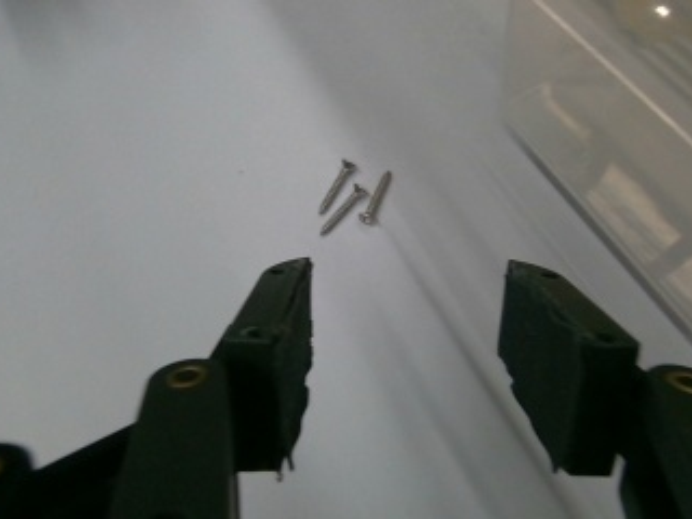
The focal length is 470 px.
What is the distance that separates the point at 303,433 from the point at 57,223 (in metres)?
0.150

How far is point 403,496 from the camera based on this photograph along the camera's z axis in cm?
14.8

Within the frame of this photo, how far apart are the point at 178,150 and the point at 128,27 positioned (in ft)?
0.315

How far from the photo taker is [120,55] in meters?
0.252

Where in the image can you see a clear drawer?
(682, 163)

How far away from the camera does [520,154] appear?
0.184 m

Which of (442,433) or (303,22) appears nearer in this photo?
(442,433)

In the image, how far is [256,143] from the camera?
212 millimetres

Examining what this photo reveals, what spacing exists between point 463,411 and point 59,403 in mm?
153

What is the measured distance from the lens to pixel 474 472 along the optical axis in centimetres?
14.6

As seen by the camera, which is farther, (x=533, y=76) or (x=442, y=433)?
(x=533, y=76)

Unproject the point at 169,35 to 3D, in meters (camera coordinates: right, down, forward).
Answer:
(-0.093, -0.118, 0.250)

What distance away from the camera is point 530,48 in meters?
0.202

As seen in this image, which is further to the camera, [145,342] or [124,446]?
[145,342]

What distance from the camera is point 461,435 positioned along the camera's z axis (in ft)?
0.496

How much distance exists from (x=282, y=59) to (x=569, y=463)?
213 millimetres

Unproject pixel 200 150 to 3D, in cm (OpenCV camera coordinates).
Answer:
(-6.7, -5.0, 21.7)

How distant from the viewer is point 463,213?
0.180 metres
